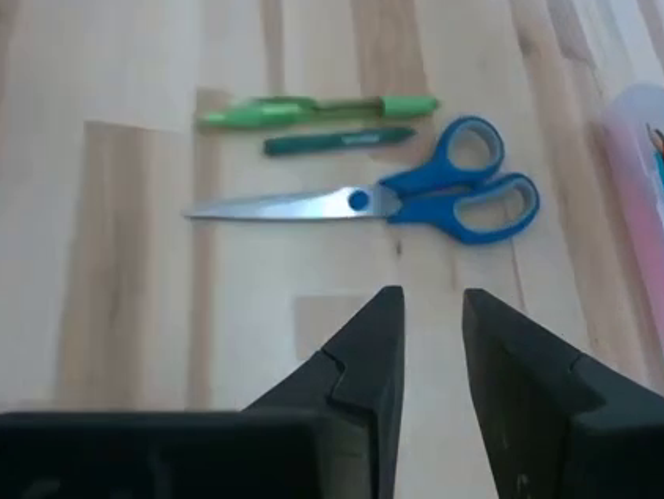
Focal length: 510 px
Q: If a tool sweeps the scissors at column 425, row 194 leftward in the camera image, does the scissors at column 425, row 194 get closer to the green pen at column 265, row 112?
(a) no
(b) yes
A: (b)
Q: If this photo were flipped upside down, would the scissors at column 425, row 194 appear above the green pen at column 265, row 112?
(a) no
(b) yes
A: (b)
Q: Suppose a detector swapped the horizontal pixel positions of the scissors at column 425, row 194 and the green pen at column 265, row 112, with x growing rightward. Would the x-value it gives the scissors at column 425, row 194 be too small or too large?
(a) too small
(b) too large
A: (a)
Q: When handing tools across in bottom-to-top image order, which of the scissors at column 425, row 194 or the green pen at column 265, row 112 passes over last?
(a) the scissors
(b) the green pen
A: (b)
